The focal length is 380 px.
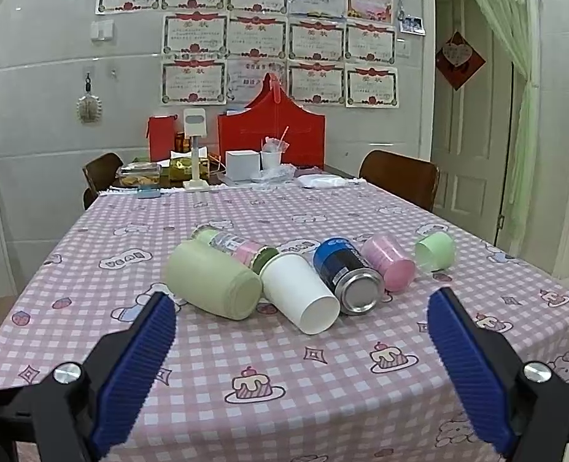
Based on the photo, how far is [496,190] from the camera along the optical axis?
2.299m

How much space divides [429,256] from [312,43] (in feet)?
4.283

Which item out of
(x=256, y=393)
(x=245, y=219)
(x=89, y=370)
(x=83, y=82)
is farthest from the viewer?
(x=83, y=82)

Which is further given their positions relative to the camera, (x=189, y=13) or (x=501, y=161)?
(x=501, y=161)

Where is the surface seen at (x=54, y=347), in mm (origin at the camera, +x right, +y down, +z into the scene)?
(-257, 136, 356)

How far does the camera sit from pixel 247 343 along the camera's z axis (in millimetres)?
405

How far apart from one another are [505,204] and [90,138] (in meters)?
2.488

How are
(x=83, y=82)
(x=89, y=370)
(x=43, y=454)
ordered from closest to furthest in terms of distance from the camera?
1. (x=43, y=454)
2. (x=89, y=370)
3. (x=83, y=82)

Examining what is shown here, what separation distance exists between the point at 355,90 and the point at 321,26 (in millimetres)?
337

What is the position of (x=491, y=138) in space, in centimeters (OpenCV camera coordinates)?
(139.8, -59.8, 223.9)

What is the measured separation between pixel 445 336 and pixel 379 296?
1.172 ft

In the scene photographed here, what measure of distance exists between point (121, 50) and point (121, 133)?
1.154ft

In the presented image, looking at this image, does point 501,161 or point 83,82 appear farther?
point 501,161

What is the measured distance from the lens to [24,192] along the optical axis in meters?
1.410

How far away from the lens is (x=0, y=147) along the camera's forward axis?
1315mm

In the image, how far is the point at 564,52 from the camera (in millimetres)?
1663

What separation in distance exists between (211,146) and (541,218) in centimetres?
208.9

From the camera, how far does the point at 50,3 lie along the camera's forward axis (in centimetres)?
117.4

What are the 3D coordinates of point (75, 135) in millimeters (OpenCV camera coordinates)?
(-892, -382, 1402)

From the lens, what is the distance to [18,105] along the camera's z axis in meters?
1.285

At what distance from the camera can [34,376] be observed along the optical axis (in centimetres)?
30.5

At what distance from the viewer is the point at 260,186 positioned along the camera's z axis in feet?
3.654

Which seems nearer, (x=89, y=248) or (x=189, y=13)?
(x=89, y=248)
